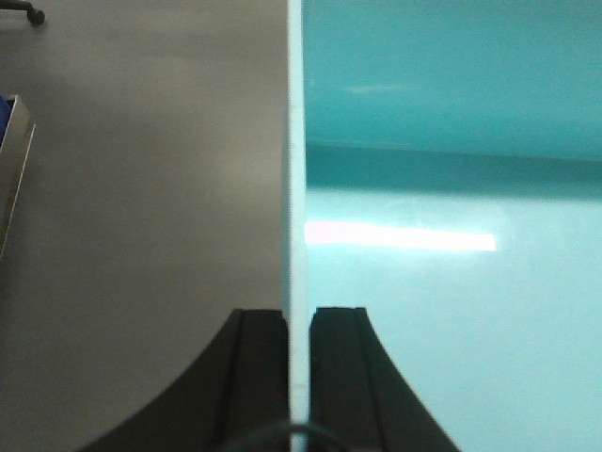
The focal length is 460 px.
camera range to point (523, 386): 0.254 m.
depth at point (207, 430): 0.069 m.
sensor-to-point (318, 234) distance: 0.347 m.
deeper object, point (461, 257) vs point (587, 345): Point (461, 257).
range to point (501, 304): 0.316 m.
